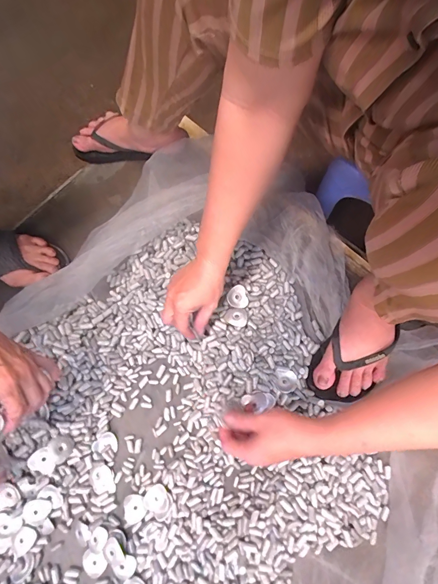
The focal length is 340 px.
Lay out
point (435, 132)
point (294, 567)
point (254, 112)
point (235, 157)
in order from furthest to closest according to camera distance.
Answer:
point (294, 567), point (235, 157), point (254, 112), point (435, 132)

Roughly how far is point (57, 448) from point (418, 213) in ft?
1.757

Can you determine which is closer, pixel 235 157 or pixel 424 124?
pixel 424 124

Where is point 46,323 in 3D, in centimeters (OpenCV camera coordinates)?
(-28.4, 5.4, 57.4)

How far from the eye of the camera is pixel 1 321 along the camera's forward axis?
1.823 ft

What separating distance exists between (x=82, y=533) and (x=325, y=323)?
1.536 feet

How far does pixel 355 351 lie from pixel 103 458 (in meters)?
0.411

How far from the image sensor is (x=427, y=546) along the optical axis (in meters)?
0.404

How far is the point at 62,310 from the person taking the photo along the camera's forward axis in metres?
0.593

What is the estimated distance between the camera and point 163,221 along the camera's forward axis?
0.581 meters

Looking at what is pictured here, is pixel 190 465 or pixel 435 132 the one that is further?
pixel 190 465

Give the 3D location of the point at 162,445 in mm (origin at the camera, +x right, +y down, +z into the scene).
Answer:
(-86, 235, 516)

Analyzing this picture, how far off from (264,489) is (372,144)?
48.5cm

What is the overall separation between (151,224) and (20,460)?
0.396 meters

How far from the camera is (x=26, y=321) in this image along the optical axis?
56.3cm

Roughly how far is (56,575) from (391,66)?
701mm

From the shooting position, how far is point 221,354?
0.521 meters

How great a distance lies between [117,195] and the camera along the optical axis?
667mm

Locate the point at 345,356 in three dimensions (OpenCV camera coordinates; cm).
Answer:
(18.6, 9.5, 48.4)

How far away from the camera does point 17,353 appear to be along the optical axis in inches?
15.98

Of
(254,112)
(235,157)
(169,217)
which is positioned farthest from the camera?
(169,217)

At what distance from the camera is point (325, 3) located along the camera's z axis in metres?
0.242

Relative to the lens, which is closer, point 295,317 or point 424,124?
point 424,124
